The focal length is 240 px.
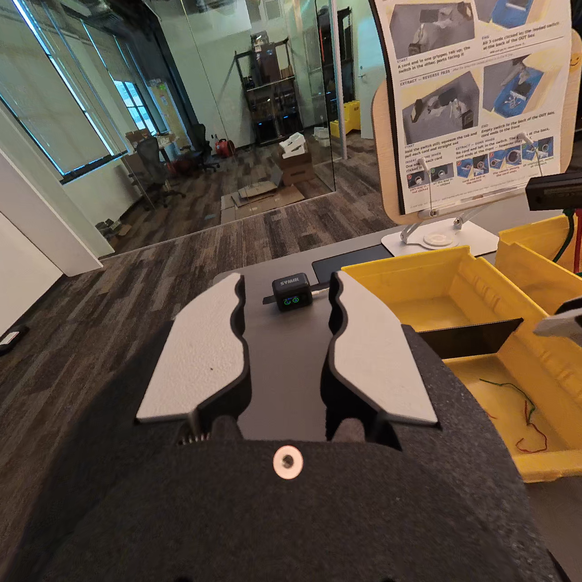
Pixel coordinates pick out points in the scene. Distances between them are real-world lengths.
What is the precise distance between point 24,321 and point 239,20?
21.492 feet

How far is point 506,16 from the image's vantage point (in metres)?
0.37

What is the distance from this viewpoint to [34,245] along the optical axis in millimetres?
2476

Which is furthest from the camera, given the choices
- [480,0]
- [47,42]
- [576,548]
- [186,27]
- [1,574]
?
[186,27]

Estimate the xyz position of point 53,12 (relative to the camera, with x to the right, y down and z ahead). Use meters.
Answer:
(-3.700, -4.338, 3.809)

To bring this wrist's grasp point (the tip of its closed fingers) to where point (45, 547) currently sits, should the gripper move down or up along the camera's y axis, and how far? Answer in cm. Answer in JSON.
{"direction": "down", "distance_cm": 5.2}

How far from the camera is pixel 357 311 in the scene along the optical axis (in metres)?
0.10

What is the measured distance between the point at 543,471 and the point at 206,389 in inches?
12.83

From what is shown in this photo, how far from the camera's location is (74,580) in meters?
0.04

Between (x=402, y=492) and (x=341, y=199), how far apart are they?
9.396ft

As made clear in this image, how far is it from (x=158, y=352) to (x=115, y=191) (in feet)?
16.86

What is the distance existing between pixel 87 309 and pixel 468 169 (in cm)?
270.3

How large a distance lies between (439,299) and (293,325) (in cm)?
28.1

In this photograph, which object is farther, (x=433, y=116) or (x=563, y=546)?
(x=433, y=116)

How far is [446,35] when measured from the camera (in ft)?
1.22

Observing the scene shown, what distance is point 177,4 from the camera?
476.1cm

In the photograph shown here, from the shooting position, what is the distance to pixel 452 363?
36.8cm

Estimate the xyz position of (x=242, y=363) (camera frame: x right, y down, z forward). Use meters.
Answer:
(-0.015, 0.022, 0.075)

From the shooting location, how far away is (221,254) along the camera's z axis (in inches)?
91.86

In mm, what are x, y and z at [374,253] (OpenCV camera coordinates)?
(209, -94, 615)

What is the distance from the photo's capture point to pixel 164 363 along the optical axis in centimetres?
7.4

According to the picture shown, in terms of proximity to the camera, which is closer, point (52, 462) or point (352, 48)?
point (52, 462)

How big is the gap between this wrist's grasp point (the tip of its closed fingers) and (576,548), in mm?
363

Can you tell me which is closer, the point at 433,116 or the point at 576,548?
the point at 576,548

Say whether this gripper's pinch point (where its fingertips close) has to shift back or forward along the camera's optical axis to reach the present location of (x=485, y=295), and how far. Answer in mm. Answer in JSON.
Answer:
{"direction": "forward", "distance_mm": 227}

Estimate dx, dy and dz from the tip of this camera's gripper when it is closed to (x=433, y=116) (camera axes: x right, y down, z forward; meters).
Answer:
(0.234, -0.277, 0.255)

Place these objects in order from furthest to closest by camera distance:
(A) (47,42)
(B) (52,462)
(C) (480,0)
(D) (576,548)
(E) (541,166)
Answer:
1. (A) (47,42)
2. (B) (52,462)
3. (E) (541,166)
4. (C) (480,0)
5. (D) (576,548)
